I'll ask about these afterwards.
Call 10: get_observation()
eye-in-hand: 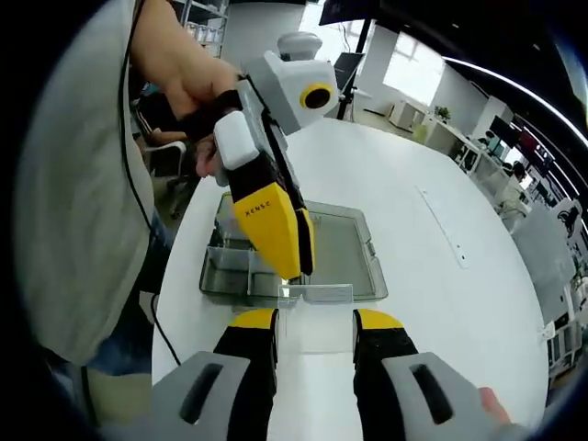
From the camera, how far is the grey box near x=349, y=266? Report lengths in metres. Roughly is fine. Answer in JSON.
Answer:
{"value_m": 0.28}
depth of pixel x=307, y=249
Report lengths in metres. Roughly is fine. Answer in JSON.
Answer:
{"value_m": 0.13}
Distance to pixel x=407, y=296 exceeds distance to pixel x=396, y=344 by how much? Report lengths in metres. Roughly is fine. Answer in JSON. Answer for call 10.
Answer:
{"value_m": 0.21}
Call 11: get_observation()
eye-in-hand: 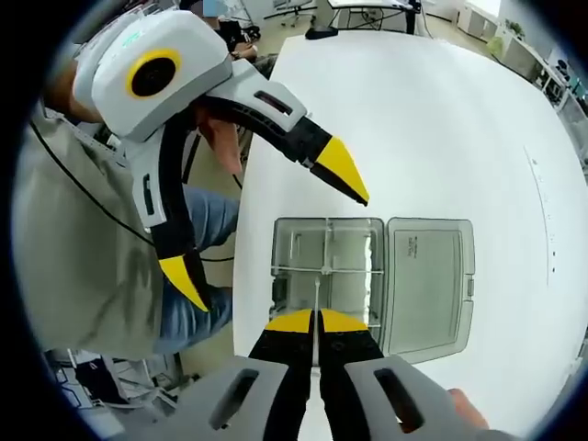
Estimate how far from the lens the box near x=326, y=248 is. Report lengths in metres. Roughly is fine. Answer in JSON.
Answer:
{"value_m": 0.24}
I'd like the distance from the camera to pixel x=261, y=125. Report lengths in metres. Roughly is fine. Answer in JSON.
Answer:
{"value_m": 0.11}
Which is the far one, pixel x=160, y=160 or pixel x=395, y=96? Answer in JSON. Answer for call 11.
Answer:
{"value": "pixel x=395, y=96"}
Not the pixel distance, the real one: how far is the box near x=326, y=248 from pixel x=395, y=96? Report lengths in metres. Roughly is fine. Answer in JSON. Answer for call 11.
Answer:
{"value_m": 0.30}
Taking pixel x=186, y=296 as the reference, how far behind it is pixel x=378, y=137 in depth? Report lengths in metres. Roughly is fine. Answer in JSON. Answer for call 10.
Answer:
{"value_m": 0.54}
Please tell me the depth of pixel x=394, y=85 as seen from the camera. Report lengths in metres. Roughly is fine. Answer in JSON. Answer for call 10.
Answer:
{"value_m": 3.50}
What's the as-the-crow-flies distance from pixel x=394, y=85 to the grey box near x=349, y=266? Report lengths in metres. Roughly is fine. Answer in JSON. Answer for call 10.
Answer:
{"value_m": 5.11}
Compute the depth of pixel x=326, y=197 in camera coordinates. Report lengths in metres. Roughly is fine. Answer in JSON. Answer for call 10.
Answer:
{"value_m": 0.39}
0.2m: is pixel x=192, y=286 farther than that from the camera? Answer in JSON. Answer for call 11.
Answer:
{"value": false}
